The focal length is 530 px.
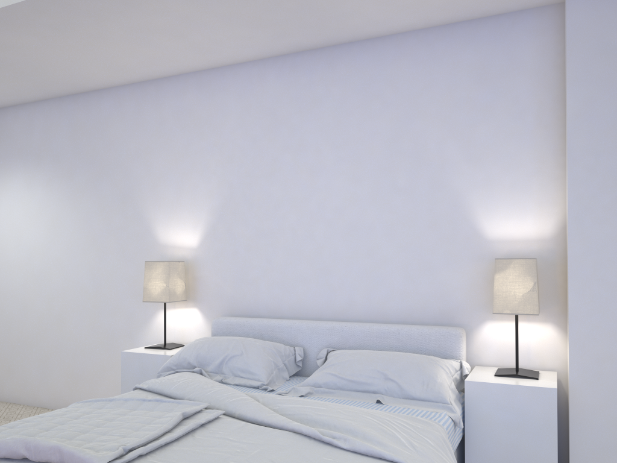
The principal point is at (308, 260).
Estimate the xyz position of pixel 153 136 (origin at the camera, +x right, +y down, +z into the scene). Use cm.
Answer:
(-112, -90, 387)

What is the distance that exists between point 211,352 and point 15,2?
210 cm

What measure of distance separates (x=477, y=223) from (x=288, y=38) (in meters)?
1.55

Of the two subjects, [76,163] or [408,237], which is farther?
[76,163]

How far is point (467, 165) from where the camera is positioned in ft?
9.65

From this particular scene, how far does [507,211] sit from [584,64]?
782 millimetres

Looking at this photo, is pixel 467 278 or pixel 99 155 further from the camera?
pixel 99 155

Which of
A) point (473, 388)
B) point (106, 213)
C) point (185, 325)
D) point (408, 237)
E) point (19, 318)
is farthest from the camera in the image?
point (19, 318)

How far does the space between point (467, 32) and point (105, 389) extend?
3479 millimetres

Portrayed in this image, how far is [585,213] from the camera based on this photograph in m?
2.43

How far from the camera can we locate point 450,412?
237cm

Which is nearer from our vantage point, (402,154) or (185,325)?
(402,154)

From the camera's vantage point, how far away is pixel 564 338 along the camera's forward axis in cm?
274

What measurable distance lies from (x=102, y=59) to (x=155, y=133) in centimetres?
59

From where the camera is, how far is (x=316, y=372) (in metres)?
2.78

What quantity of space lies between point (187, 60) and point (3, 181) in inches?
85.6

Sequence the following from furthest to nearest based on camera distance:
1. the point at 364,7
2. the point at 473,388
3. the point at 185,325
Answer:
the point at 185,325, the point at 364,7, the point at 473,388

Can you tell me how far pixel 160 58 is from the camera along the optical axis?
3.48 m

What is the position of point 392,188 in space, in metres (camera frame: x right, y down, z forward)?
(0.49, -0.42, 3.12)

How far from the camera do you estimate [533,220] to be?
280 centimetres

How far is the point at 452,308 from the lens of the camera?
2973mm

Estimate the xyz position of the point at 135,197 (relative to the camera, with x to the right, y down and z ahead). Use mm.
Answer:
(-1273, -462, 3933)

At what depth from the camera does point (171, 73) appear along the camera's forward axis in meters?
3.76
